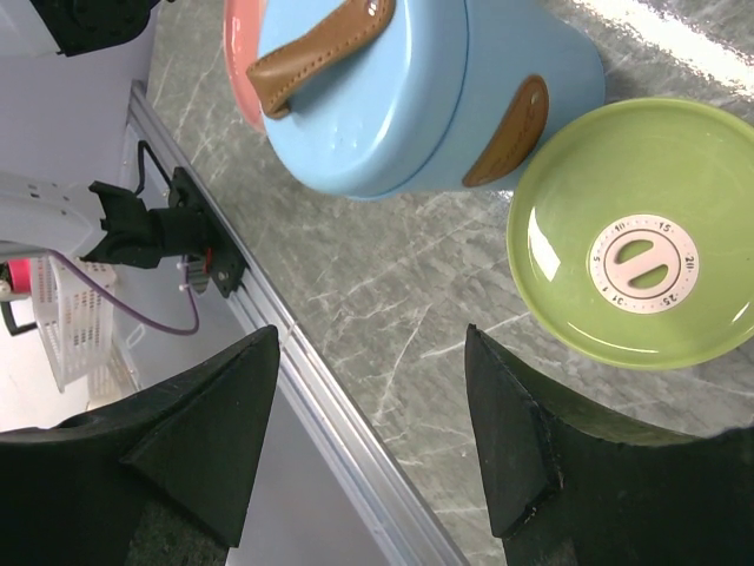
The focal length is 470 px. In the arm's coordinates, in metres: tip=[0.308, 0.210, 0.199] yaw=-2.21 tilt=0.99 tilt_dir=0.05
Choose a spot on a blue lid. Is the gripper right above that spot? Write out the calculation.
Blue lid: pixel (368, 120)
Where the gripper would land: (538, 287)
Error right in the picture ~ -0.022 m
Error up in the picture ~ 0.071 m
Picture right, in the arm's axes = (cos(yaw), sin(yaw)) = (cos(-2.21), sin(-2.21)) = (-0.597, -0.803)
Picture up, in the arm's axes = (-sin(yaw), cos(yaw)) = (0.803, -0.597)
Move = error right * picture right + error up * picture up = -0.022 * (-0.597, -0.803) + 0.071 * (0.803, -0.597) = (0.070, -0.025) m
Goal = tip + move = (0.308, 0.210) + (0.070, -0.025) = (0.378, 0.185) m
Distance to move = sqrt(0.070**2 + (-0.025)**2) = 0.074 m
Lined up (within 0.02 m)? 0.074 >= 0.02, so no
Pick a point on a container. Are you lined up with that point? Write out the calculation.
Container: pixel (391, 97)
Where the gripper would land: (538, 287)
Error right in the picture ~ -0.011 m
Error up in the picture ~ 0.078 m
Picture right, in the arm's axes = (cos(yaw), sin(yaw)) = (cos(-2.21), sin(-2.21)) = (-0.597, -0.803)
Picture up, in the arm's axes = (-sin(yaw), cos(yaw)) = (0.803, -0.597)
Move = error right * picture right + error up * picture up = -0.011 * (-0.597, -0.803) + 0.078 * (0.803, -0.597) = (0.069, -0.038) m
Goal = tip + move = (0.308, 0.210) + (0.069, -0.038) = (0.377, 0.172) m
Distance to move = sqrt(0.069**2 + (-0.038)**2) = 0.079 m
Lined up (within 0.02 m)? 0.079 >= 0.02, so no
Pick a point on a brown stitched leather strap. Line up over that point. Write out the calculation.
Brown stitched leather strap: pixel (357, 22)
Where the gripper would land: (538, 287)
Error right in the picture ~ -0.022 m
Error up in the picture ~ 0.103 m
Picture right, in the arm's axes = (cos(yaw), sin(yaw)) = (cos(-2.21), sin(-2.21)) = (-0.597, -0.803)
Picture up, in the arm's axes = (-sin(yaw), cos(yaw)) = (0.803, -0.597)
Move = error right * picture right + error up * picture up = -0.022 * (-0.597, -0.803) + 0.103 * (0.803, -0.597) = (0.096, -0.044) m
Goal = tip + move = (0.308, 0.210) + (0.096, -0.044) = (0.404, 0.166) m
Distance to move = sqrt(0.096**2 + (-0.044)**2) = 0.106 m
Lined up already (within 0.02 m)? 0.106 >= 0.02, so no
